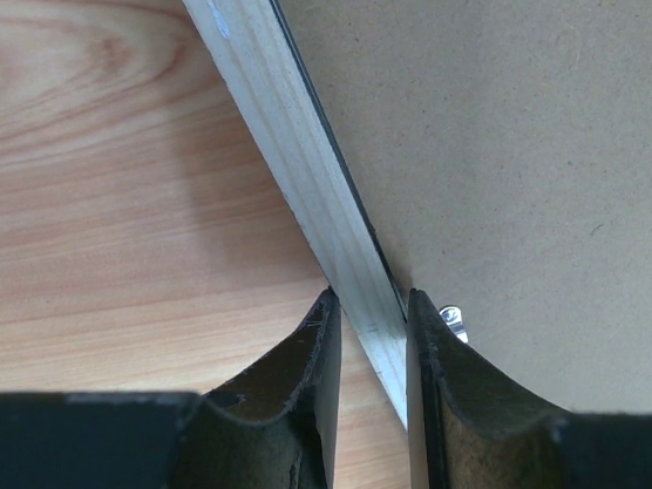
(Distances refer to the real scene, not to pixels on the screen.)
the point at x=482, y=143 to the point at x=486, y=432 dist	3.9 inches
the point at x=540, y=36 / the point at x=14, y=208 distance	5.4 inches
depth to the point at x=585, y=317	6.7 inches
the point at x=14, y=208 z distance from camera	5.3 inches
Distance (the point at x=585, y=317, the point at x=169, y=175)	5.6 inches
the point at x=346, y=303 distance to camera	5.7 inches
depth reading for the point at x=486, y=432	2.0 inches
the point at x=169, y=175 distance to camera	5.3 inches
